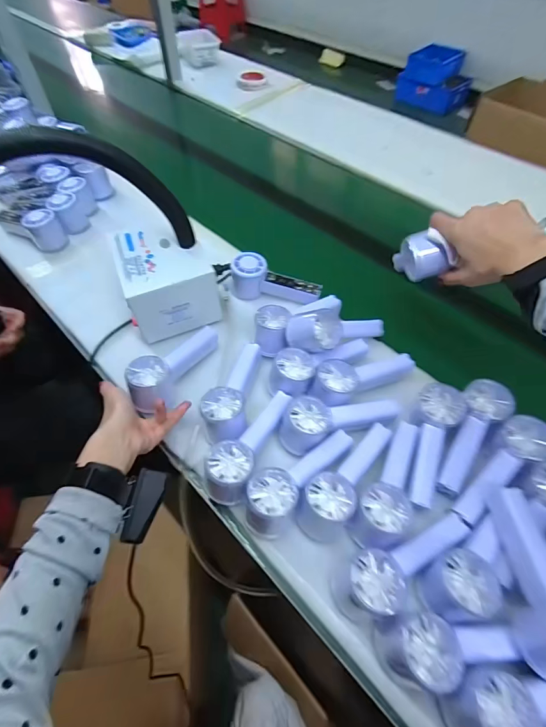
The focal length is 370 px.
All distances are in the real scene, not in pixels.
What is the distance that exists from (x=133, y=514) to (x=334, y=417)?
0.26 meters

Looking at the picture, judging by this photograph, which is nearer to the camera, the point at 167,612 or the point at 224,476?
the point at 224,476

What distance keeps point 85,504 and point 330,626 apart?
0.27 m

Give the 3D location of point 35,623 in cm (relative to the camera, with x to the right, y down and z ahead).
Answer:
(-17.3, 18.9, 26.6)

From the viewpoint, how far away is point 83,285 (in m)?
0.65

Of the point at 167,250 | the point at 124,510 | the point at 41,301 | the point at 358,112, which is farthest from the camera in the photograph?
the point at 358,112

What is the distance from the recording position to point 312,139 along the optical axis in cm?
97.8

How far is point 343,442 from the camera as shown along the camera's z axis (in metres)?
0.45

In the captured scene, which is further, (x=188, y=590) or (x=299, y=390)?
(x=188, y=590)

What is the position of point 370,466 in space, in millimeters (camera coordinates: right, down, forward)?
(114, 120, 426)

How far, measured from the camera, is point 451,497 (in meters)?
0.42

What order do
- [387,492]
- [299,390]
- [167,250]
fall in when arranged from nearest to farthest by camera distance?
[387,492]
[299,390]
[167,250]

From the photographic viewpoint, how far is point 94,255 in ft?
2.27

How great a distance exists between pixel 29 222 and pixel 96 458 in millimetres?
513

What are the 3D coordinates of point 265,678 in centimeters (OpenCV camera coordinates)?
(-1.1, 49.2, 56.9)

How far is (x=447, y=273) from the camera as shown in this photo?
0.44 m

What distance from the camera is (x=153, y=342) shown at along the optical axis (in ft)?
1.84

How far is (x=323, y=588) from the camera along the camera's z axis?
1.258 ft

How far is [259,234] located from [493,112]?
2.03m

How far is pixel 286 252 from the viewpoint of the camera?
2.476 feet

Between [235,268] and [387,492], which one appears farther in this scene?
[235,268]

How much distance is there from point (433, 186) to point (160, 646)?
113.0 cm

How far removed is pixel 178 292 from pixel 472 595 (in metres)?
0.48
